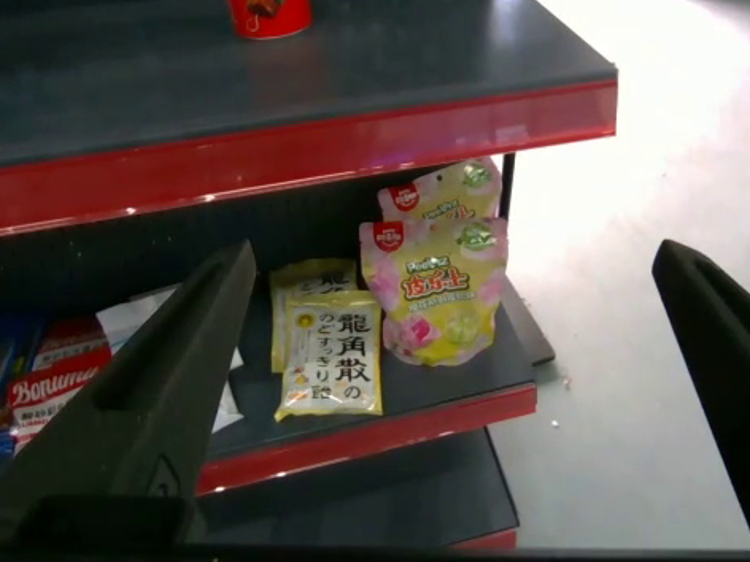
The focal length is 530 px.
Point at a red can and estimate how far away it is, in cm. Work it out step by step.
Location: (266, 19)
Endpoints: (232, 15), (310, 15)
Size in pixels = 310 - 232 = 78 px
Actual size: about 6.2 cm
Depth = focal length * actual size / size in pixels = 530 * 6.2 / 78 = 42.1 cm
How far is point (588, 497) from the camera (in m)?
1.150
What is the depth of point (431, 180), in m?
0.661
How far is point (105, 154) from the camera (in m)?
0.314
